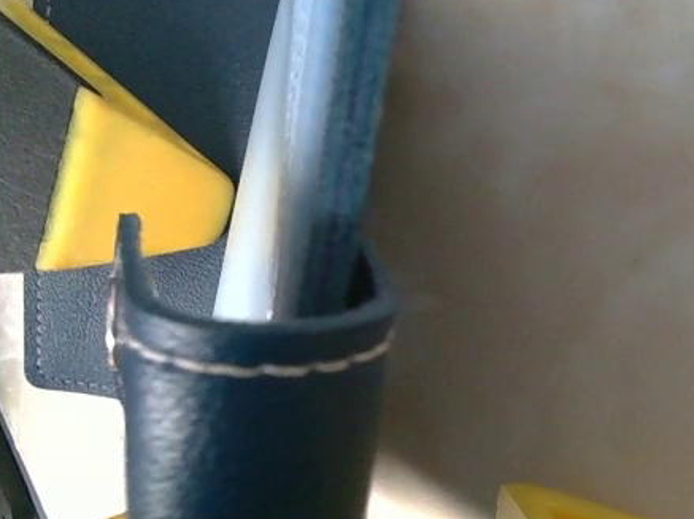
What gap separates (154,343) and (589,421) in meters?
0.065

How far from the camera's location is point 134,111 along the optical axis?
0.399 ft

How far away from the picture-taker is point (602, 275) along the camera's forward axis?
8.6cm

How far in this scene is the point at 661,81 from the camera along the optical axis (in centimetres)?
8.0

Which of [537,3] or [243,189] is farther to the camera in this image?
[243,189]

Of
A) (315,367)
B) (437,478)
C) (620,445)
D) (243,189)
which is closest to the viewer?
(315,367)

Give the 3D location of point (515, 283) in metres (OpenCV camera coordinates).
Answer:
(0.026, 0.004, 0.097)

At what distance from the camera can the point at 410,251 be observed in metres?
0.113

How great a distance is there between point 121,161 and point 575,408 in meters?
0.090

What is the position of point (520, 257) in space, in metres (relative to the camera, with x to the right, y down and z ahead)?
(0.027, 0.000, 0.096)

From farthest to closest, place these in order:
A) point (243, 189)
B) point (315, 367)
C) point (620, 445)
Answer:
point (243, 189), point (620, 445), point (315, 367)

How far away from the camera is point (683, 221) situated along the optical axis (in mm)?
78

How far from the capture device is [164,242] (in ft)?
0.427

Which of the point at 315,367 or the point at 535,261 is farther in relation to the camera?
the point at 535,261

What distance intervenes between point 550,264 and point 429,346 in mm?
28

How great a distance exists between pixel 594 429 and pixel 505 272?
27 millimetres

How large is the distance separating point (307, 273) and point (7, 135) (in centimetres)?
7.6

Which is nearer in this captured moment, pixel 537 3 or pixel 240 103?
pixel 537 3

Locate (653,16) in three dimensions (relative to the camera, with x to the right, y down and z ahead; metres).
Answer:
(0.040, -0.032, 0.080)

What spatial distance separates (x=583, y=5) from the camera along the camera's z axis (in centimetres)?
8.8

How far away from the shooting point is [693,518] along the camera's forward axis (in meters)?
0.077

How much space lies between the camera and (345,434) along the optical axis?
55mm

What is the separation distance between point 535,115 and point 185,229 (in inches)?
2.93
